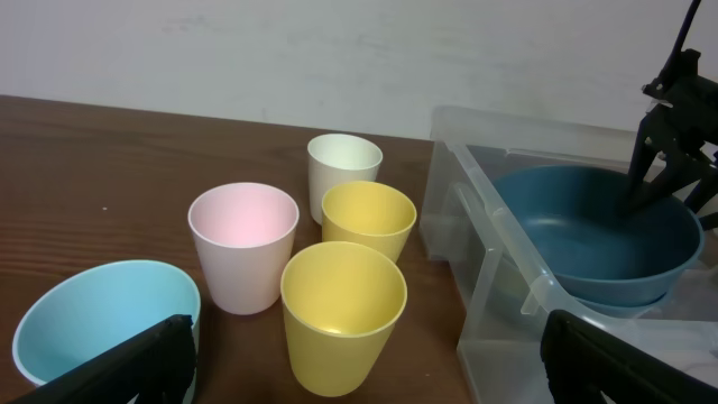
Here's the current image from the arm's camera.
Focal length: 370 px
Estimate the distance from the camera to point [636, 228]. A rough figure will do.
315 millimetres.

For this image, determine the depth of point [300, 256]. A rough figure will do.
233 millimetres.

how far is point [632, 364] from point [338, 315] in real life
A rough figure will do.
224 millimetres.

Estimate the distance from the camera to point [386, 199]. A rough figure will do.
316 millimetres.

nearer the camera? point [338, 315] or point [632, 364]
Point [632, 364].

Distance of point [432, 231] from the lens? A rough figure will do.
359 millimetres.

What's the depth of point [479, 370] in this frame? A rough figure will do.
241 millimetres.

